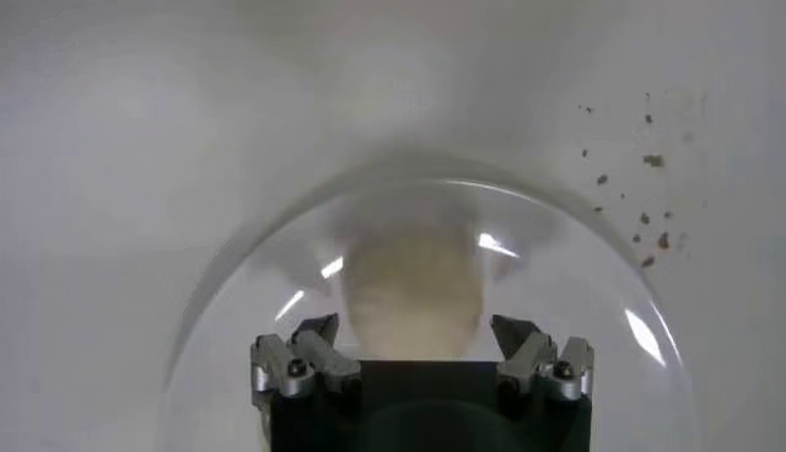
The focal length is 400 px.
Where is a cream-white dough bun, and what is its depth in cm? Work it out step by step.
Position in the image: (410, 296)
Edge pixels: (343, 291), (483, 291)
Apparent size = 483 − 343 = 140 px
Physical size ≈ 8.3 cm
Distance = focal length × physical size / apparent size = 400 × 8.3 / 140 = 23.7 cm
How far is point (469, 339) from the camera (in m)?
0.244
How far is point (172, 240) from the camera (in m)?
0.235
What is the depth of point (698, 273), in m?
0.254
